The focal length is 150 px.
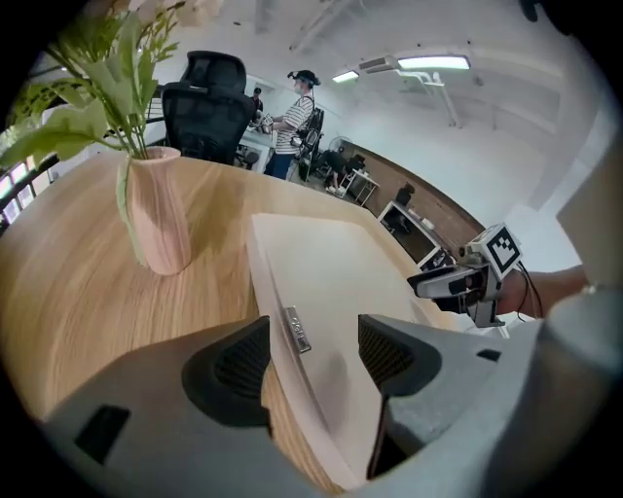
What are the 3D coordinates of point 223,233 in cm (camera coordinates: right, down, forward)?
(-14.5, -2.0, 21.7)

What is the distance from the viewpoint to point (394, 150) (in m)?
3.001

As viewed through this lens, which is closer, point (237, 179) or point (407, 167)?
point (237, 179)

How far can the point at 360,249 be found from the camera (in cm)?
24.7

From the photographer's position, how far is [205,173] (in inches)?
12.74

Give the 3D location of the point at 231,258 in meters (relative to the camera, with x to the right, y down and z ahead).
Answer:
(-0.116, 0.018, 0.193)

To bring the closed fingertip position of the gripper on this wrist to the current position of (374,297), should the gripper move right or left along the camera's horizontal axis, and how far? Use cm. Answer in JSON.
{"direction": "right", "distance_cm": 7.1}

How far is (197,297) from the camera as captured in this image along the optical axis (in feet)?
0.441

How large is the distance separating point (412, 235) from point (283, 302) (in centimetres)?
326.1

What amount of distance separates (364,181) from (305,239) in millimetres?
4446

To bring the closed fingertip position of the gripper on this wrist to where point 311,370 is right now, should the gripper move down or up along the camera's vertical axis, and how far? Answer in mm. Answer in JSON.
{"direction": "down", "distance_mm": 37}

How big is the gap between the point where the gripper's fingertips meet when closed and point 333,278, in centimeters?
6.1

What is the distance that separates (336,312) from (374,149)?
15.447 ft

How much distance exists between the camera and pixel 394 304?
0.179 meters

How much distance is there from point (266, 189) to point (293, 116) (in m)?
1.275

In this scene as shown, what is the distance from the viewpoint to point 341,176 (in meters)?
3.724

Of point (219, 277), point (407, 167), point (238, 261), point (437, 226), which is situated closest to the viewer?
point (219, 277)

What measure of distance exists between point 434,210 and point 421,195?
1.458 feet

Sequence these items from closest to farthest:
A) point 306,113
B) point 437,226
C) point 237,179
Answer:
point 237,179 < point 306,113 < point 437,226

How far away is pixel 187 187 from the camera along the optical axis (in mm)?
252

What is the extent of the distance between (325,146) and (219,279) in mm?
5829

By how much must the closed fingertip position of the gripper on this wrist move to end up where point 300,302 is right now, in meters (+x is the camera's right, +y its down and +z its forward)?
(-0.019, -0.003, 0.017)

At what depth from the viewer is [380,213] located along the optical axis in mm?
3471

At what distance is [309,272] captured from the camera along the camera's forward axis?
0.157 meters

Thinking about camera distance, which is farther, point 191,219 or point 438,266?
point 438,266

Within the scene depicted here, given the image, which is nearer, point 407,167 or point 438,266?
point 438,266

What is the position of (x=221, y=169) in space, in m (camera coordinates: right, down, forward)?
(-0.277, -0.232, 0.374)
